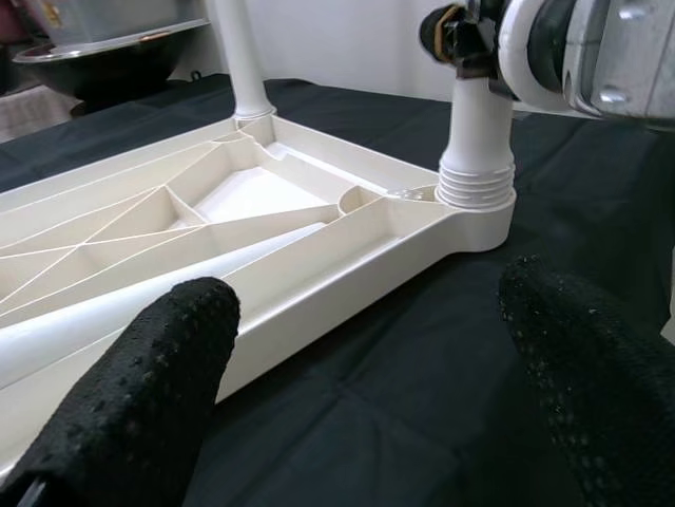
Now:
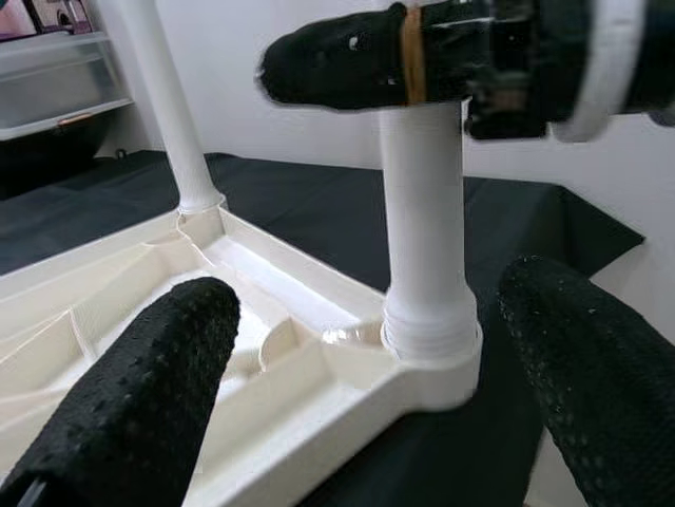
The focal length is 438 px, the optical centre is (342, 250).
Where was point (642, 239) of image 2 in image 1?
out of view
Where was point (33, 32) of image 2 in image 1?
out of view
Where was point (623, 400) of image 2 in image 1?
on the gripper
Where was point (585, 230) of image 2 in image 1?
out of view
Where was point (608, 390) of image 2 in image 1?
on the gripper
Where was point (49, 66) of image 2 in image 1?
out of view
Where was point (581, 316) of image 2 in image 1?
on the gripper
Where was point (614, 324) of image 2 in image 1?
on the gripper
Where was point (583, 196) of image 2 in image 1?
out of view
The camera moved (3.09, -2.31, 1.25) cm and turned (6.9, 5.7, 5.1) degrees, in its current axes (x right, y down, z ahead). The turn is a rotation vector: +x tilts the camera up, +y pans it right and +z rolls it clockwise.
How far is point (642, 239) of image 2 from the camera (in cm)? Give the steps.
In image 1: out of view, so can't triangulate
Depth by eye: about 42.3 cm
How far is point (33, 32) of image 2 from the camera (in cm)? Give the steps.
In image 1: out of view, so can't triangulate
Depth by eye: about 80.9 cm
